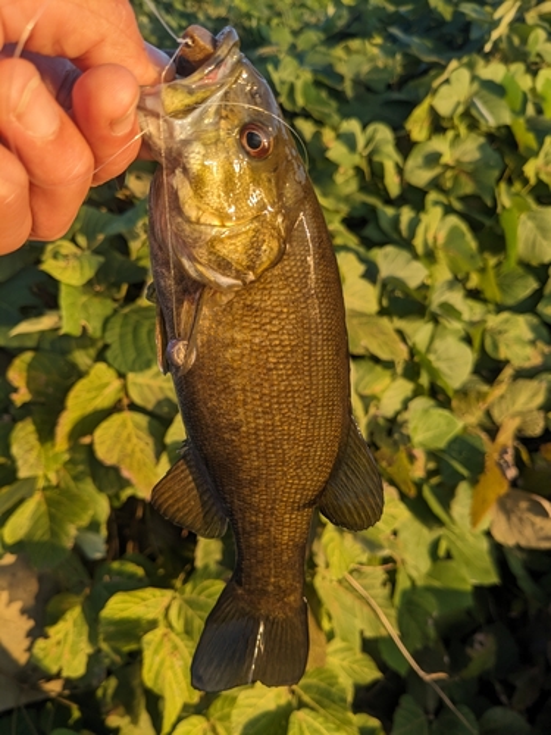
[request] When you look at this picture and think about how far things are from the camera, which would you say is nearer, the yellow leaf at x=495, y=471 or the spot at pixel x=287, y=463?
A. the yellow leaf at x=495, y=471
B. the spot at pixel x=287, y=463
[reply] B.
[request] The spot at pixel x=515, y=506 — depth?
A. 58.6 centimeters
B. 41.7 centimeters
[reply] A.
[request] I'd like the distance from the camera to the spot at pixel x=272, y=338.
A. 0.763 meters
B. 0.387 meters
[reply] B.
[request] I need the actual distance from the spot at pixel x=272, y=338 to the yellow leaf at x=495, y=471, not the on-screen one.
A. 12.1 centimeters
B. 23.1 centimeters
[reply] B.
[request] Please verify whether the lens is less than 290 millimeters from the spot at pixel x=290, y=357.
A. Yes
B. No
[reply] B.
